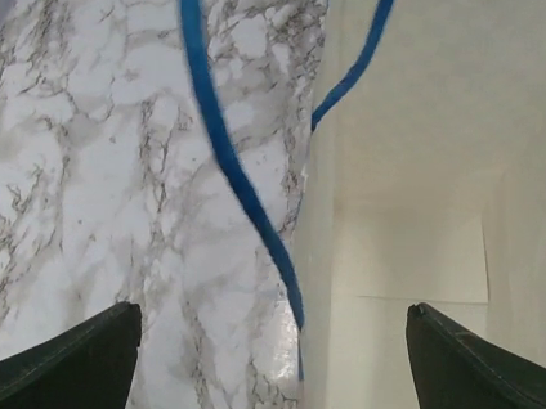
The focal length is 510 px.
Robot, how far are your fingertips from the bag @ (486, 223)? 361 millimetres
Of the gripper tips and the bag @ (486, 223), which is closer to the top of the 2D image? the bag @ (486, 223)
